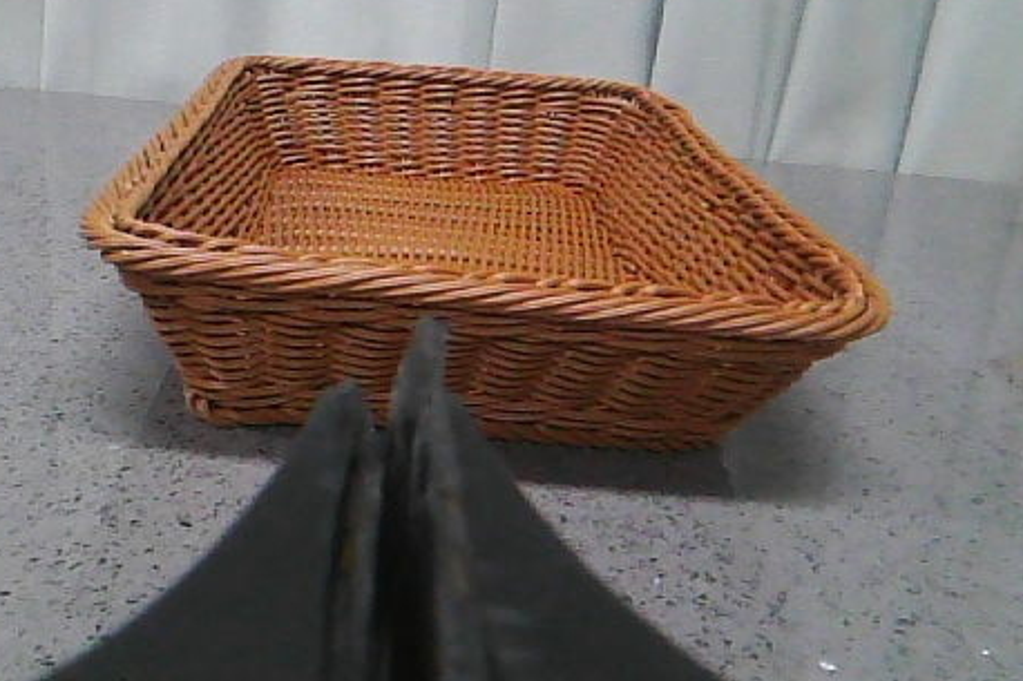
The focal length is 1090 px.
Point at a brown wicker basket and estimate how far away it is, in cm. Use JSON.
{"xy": [633, 293], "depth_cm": 30.7}
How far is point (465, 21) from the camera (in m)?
0.77
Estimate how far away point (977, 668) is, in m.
0.27
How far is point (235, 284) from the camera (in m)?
0.30
